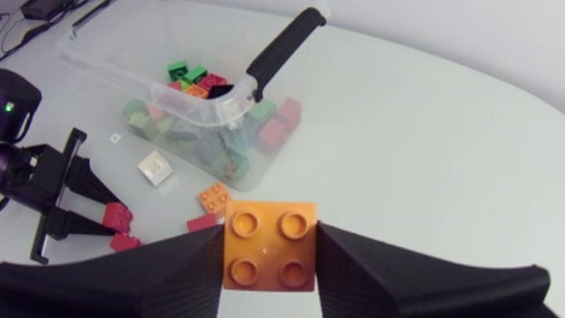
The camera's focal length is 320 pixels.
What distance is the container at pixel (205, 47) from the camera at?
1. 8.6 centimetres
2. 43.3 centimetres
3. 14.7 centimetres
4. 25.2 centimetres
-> 2
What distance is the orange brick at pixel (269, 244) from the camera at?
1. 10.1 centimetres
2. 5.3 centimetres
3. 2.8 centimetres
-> 1
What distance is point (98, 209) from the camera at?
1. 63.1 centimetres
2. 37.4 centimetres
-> 2
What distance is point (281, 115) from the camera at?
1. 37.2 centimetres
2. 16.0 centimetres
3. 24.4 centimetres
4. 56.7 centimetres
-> 1
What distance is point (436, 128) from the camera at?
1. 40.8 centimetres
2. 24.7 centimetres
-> 1
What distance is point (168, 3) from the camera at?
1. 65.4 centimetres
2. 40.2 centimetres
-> 2
